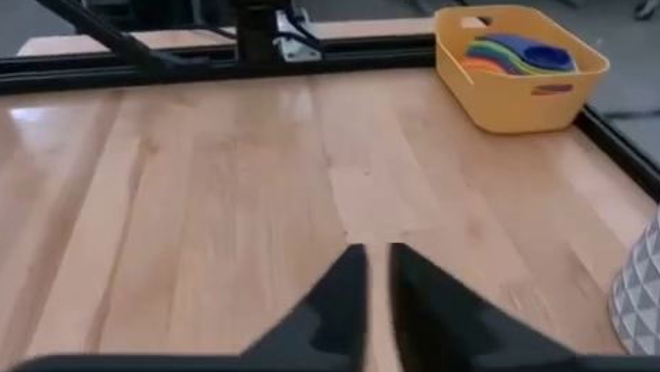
* **the basket located at x=539, y=89 z-depth:** 465 millimetres
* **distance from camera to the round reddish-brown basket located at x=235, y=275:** not visible
